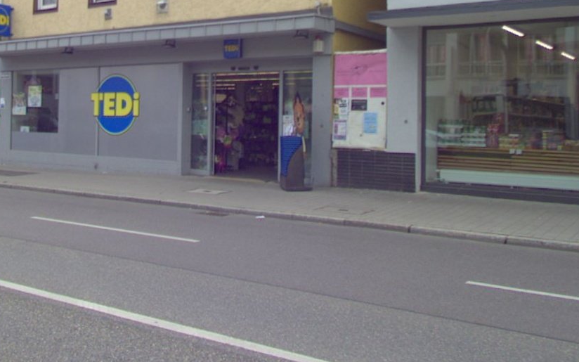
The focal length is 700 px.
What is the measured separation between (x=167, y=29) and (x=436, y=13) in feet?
19.1

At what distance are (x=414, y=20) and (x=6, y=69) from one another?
11.9 m

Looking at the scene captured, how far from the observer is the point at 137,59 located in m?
16.6

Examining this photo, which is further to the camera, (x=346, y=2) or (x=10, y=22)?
(x=10, y=22)

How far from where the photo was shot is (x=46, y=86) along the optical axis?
20490mm

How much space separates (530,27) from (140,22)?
837 cm

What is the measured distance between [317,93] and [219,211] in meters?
3.94

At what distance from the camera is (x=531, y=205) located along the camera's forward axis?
12.6m

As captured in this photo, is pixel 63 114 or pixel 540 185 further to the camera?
pixel 63 114

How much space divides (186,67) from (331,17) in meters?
3.87

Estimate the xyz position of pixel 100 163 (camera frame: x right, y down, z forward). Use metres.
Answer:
(-4.75, -0.38, 17.47)

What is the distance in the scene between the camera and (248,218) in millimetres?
11273

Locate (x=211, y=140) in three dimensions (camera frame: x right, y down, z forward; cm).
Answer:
(-177, -88, 1625)

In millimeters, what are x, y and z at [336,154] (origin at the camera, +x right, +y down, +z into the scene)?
(884, -522, 14407)

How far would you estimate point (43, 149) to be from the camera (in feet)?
60.9

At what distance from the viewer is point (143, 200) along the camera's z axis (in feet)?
41.2

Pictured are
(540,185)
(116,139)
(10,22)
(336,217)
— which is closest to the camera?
(336,217)

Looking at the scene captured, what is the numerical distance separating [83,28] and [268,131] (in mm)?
6352

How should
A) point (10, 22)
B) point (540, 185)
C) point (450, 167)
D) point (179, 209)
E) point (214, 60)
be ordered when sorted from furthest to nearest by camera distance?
point (10, 22) > point (214, 60) > point (450, 167) > point (540, 185) > point (179, 209)

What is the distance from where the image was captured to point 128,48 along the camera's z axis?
1673cm

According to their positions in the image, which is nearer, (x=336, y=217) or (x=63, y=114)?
(x=336, y=217)

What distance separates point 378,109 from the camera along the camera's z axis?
1401cm

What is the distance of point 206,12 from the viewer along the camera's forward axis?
1570cm
